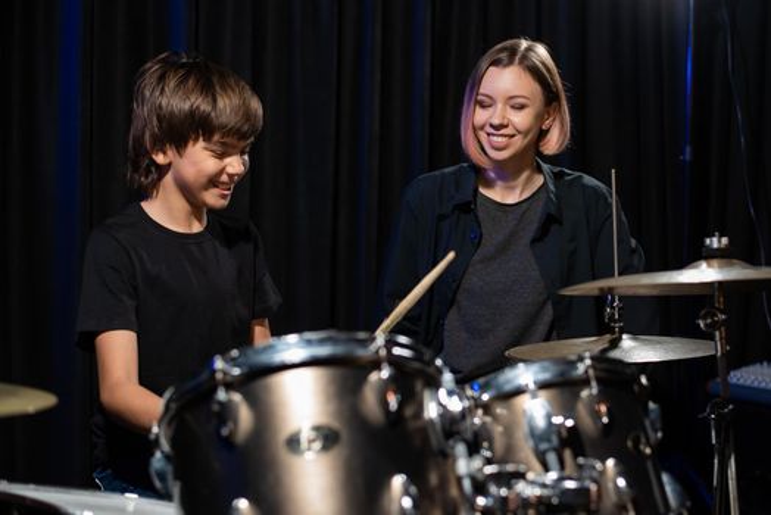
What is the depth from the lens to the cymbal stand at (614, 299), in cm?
303.4
